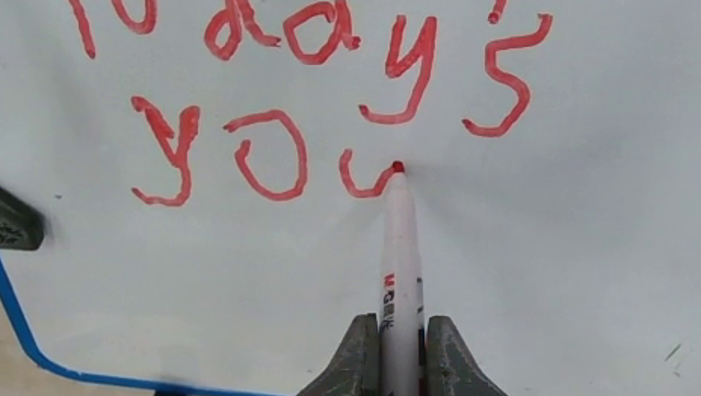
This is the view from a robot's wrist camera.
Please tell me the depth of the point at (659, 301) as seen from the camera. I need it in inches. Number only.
8.2
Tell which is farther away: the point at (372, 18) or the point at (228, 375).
point at (228, 375)
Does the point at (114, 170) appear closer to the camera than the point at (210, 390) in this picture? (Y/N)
Y.
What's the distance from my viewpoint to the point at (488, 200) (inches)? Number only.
7.4
